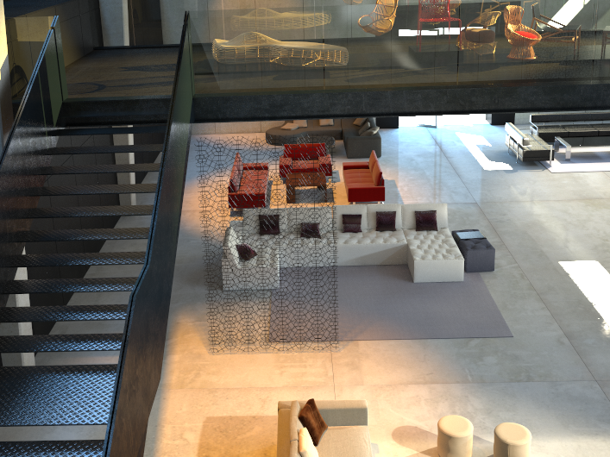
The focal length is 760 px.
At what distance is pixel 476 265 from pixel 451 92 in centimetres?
447

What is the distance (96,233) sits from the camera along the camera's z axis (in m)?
8.45

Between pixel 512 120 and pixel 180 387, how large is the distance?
51.9 ft

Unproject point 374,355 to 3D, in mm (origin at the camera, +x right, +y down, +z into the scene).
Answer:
(995, 1807, 11139)

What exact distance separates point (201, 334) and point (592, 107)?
651 centimetres

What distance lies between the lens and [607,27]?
12.5 m

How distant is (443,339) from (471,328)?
1.81 feet

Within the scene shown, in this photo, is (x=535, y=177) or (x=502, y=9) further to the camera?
(x=502, y=9)

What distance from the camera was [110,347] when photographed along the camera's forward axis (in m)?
7.43

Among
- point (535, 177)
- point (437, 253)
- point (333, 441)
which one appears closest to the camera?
point (333, 441)

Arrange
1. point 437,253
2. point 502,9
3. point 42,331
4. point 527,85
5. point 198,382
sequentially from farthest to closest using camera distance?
point 502,9
point 437,253
point 42,331
point 198,382
point 527,85

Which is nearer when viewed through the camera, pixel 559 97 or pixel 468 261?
pixel 559 97

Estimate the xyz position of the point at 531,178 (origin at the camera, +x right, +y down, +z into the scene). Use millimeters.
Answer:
(5411, -1227, 18335)

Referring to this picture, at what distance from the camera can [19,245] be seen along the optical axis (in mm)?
8302

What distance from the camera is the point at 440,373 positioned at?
35.0 feet

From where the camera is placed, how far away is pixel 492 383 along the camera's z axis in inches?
411

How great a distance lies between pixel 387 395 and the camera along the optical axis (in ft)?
33.6

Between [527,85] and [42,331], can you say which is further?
[42,331]

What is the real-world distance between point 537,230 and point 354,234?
3.86 m

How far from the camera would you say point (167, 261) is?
308 inches

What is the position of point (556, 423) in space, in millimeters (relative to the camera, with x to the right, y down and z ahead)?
(3051, 2358, 9632)

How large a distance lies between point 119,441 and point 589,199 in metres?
13.7

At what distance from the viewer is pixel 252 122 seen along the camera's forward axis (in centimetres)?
2292
